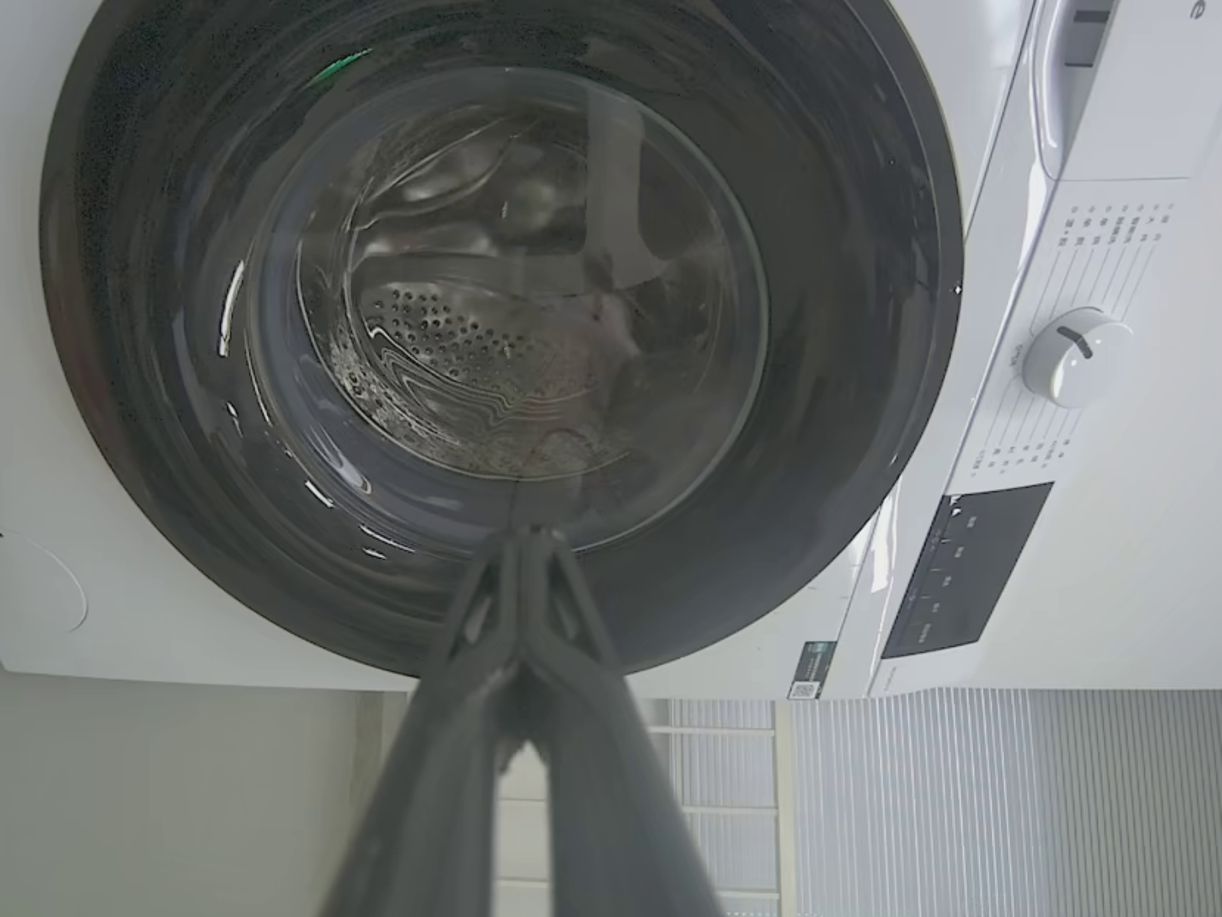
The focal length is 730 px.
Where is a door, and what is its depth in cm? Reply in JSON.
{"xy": [187, 485], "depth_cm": 45.7}
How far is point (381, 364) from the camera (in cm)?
49.3
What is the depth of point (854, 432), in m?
0.415
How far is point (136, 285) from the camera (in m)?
0.392
